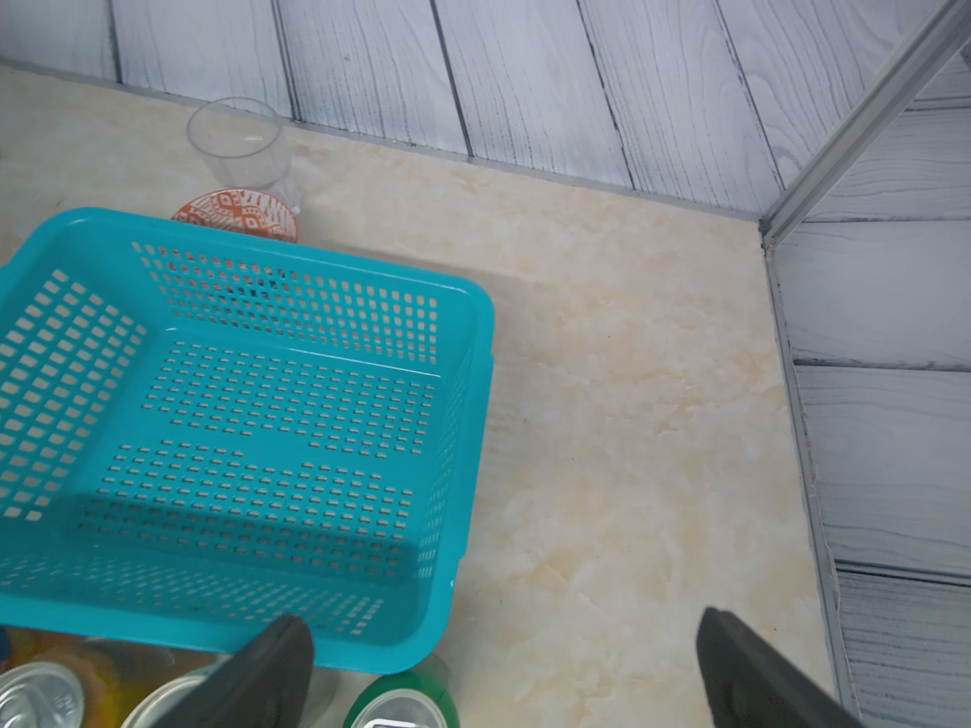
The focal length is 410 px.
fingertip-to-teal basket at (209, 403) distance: 38.8cm.
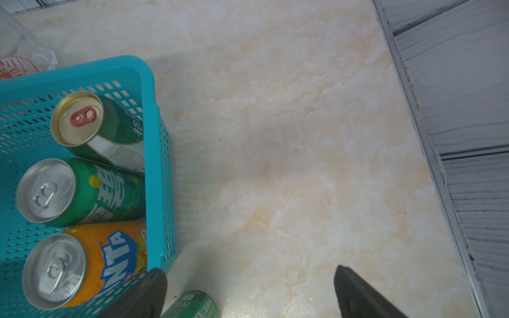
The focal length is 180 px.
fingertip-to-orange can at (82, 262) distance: 15.1cm.
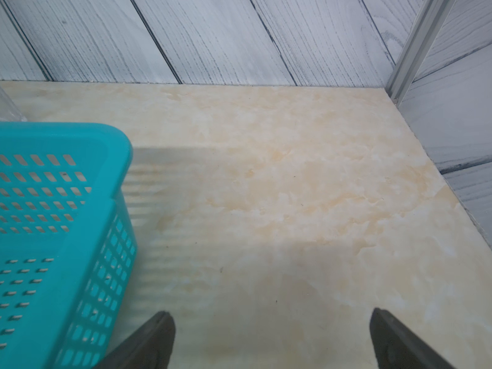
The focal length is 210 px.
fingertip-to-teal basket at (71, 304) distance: 8.3cm.
